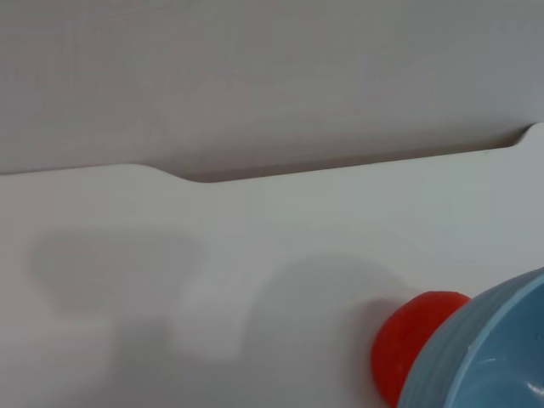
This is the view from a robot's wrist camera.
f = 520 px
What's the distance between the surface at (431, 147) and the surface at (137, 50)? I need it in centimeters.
30.8 cm
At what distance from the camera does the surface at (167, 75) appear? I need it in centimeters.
31.1 cm
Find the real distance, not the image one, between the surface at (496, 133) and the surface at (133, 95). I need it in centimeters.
36.0 cm
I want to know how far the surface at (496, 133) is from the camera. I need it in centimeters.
50.8 cm
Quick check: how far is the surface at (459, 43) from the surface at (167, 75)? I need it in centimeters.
20.7 cm
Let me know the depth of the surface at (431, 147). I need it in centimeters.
49.4 cm
